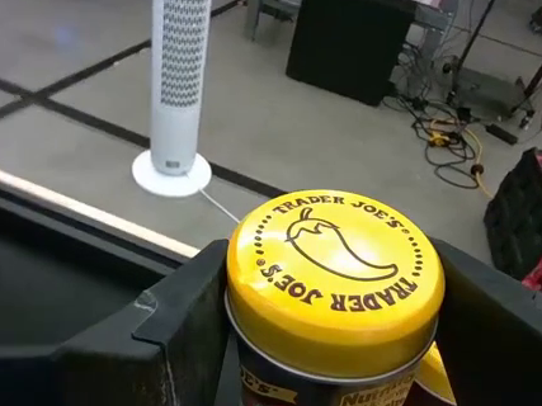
depth order pixel (281, 227) vs pixel (46, 42) - farther:
Pixel (46, 42)
pixel (183, 253) depth from viewpoint:
1.0ft
the yellow lid at (334, 268) depth:
0.3ft
viewer distance to pixel (265, 85):
7.8ft
depth of pixel (523, 10):
14.4ft
range to pixel (477, 24):
8.6ft
point-to-point distance the yellow lid at (334, 268)–pixel (265, 85):
7.9ft
